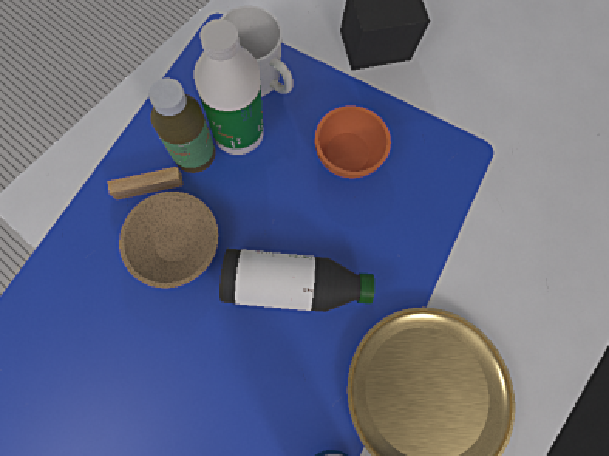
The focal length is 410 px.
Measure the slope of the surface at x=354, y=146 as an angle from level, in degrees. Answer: 1°
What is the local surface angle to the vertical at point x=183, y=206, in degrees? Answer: 48°
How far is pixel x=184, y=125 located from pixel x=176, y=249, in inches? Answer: 5.4 inches
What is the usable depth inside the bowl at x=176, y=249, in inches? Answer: 0.9 inches
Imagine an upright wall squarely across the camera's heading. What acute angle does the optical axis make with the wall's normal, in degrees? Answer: 76°
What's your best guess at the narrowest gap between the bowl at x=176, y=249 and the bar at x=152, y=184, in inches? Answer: 0.6 inches
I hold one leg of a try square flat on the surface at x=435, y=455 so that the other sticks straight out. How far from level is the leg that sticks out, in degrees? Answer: 89°
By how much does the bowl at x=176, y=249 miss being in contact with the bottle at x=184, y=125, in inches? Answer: 1.3 inches
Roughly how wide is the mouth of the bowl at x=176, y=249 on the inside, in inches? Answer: 3.6 inches
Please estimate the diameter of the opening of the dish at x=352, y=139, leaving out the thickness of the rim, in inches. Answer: 2.9 inches
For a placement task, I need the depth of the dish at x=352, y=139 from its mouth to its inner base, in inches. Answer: 1.3 inches
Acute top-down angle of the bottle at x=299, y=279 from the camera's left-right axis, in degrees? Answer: 4°
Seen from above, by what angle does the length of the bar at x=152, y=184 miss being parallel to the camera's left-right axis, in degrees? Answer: 14°
